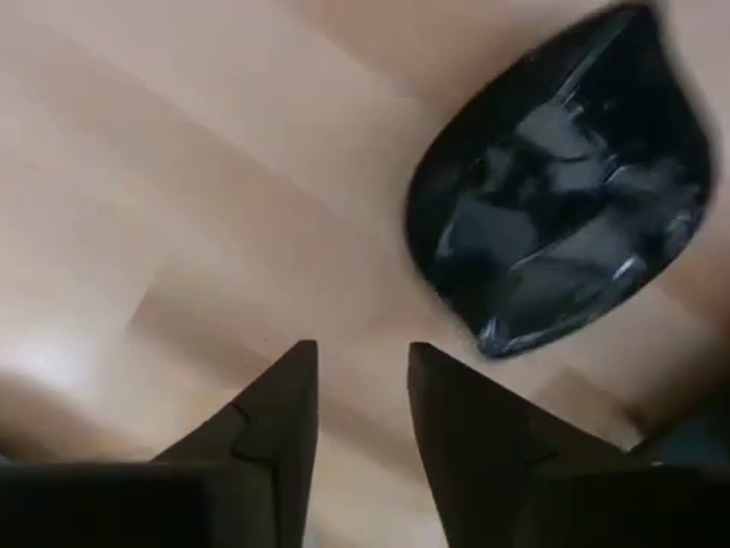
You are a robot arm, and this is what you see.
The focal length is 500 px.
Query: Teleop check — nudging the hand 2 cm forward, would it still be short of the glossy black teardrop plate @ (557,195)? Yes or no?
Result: Yes.
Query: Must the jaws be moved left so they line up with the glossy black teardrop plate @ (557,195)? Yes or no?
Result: No.
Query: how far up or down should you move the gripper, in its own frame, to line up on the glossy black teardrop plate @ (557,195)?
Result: Up 2.9 cm.
